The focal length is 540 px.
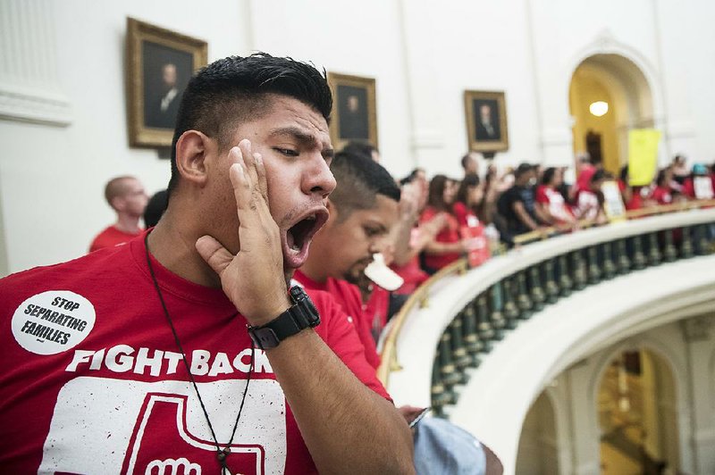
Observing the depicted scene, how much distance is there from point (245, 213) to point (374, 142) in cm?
742

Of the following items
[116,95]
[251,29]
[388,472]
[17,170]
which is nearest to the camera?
[388,472]

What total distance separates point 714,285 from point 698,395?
12.9 ft

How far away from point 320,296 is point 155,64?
4.55 meters

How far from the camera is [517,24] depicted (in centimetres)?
1107

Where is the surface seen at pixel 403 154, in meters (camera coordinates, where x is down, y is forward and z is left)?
(-1.37, 9.02, -0.76)

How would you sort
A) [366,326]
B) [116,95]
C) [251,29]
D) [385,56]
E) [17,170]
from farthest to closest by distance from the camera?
1. [385,56]
2. [251,29]
3. [116,95]
4. [17,170]
5. [366,326]

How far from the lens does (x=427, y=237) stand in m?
4.43

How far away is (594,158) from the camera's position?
18.3 m

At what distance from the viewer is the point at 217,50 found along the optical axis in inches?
235

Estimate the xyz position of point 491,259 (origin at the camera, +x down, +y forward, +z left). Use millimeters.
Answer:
(215, 5328, -1309)

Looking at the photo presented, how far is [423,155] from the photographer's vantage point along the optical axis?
30.1ft

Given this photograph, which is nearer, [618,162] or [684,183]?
[684,183]

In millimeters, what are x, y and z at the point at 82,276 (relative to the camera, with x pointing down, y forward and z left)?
(77, 1074, 543)

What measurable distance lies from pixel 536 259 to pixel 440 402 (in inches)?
122

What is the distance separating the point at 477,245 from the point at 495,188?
1.71 metres

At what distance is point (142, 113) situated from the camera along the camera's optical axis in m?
4.91

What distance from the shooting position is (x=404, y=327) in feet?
10.2

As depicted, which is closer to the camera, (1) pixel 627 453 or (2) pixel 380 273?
(2) pixel 380 273

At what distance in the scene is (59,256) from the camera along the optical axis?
13.0 ft

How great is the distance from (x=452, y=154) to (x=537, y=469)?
228 inches

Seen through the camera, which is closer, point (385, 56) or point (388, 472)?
point (388, 472)

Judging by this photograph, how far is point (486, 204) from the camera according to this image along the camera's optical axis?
5.96 metres
